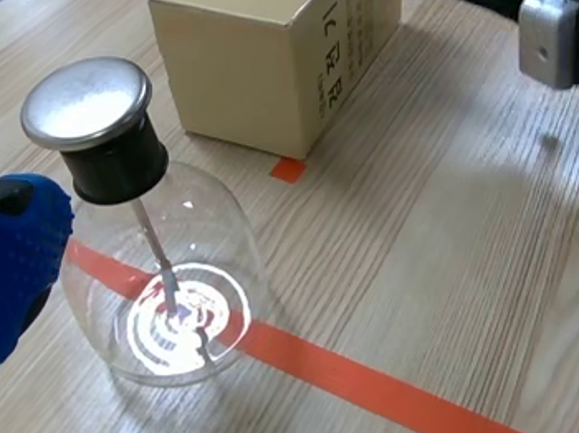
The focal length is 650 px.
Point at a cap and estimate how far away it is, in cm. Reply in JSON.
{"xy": [85, 113], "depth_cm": 23.5}
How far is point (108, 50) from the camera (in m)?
0.545
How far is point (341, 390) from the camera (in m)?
0.306
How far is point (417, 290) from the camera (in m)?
0.340
